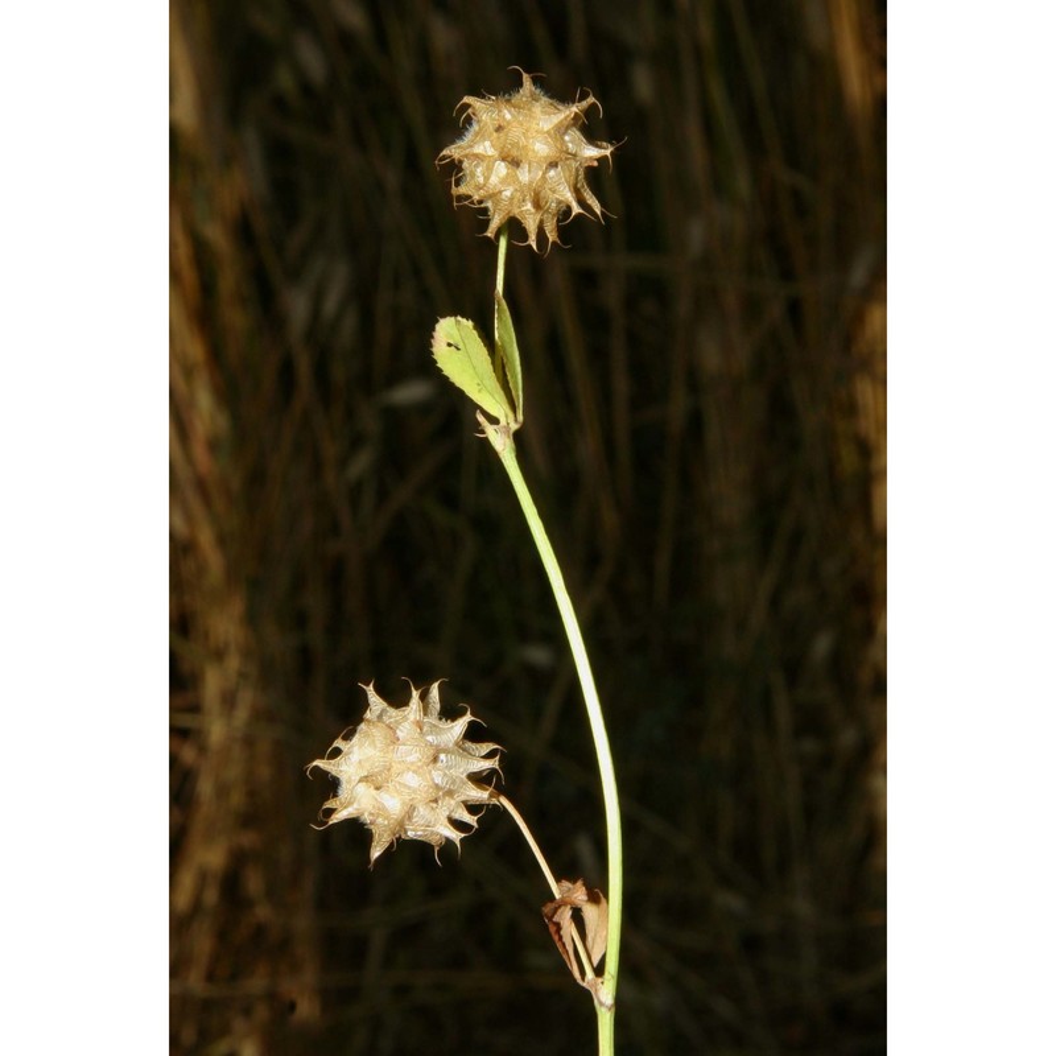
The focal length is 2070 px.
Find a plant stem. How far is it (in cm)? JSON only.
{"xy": [589, 700], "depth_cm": 18.9}
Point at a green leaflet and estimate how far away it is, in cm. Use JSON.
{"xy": [470, 366], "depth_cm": 18.9}
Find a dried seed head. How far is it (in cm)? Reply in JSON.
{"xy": [407, 772], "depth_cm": 18.7}
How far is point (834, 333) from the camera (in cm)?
25.0
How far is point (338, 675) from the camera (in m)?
0.25
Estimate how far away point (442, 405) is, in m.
0.25
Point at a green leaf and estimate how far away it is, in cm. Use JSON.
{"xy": [508, 353], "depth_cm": 19.0}
